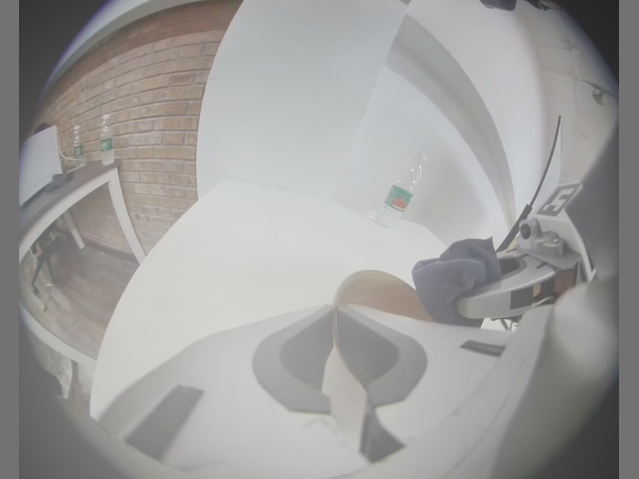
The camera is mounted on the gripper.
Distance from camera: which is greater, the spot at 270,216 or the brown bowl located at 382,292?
The spot at 270,216.
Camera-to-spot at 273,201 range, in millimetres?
About 308 millimetres.
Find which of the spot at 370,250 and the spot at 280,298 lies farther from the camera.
The spot at 370,250.
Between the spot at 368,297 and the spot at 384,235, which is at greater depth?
The spot at 384,235.
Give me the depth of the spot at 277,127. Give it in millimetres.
About 279 millimetres.
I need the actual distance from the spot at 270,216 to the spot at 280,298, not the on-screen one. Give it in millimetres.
About 166 millimetres.
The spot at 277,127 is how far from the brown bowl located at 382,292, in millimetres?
About 391 millimetres.
